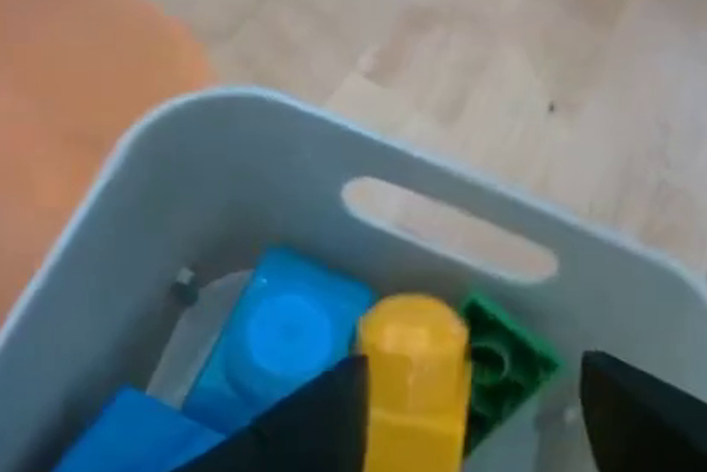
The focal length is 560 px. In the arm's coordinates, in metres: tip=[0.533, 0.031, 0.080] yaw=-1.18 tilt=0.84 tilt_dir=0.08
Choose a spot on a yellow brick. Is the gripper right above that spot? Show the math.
Yellow brick: at (415, 409)
Going straight down, the gripper lands at: (438, 393)
Gap right in the picture ≈ -0.005 m
Gap up in the picture ≈ -0.003 m
Picture right, in the arm's axes = (cos(yaw), sin(yaw)) = (cos(-1.18), sin(-1.18)) = (0.381, -0.925)
Picture up, in the arm's axes = (-sin(yaw), cos(yaw)) = (0.925, 0.381)
Move = gap right × picture right + gap up × picture up = -0.005 × (0.381, -0.925) + (-0.003) × (0.925, 0.381) = (-0.005, 0.003) m
Target = tip + move = (0.533, 0.031) + (-0.005, 0.003) = (0.528, 0.034) m
Distance to move = √((-0.005)² + 0.003²) = 0.006 m
Lined up (within 0.02 m)? 0.006 < 0.02, so yes
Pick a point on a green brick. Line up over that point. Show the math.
Green brick: at (497, 366)
Going straight down, the gripper lands at: (438, 393)
Gap right in the picture ≈ 0.021 m
Gap up in the picture ≈ 0.011 m
Picture right, in the arm's axes = (cos(yaw), sin(yaw)) = (cos(-1.18), sin(-1.18)) = (0.381, -0.925)
Picture up, in the arm's axes = (-sin(yaw), cos(yaw)) = (0.925, 0.381)
Move = gap right × picture right + gap up × picture up = 0.021 × (0.381, -0.925) + 0.011 × (0.925, 0.381) = (0.018, -0.015) m
Target = tip + move = (0.533, 0.031) + (0.018, -0.015) = (0.551, 0.016) m
Distance to move = √(0.018² + (-0.015)²) = 0.023 m
Lined up already (within 0.02 m)? 0.023 ≥ 0.02, so no
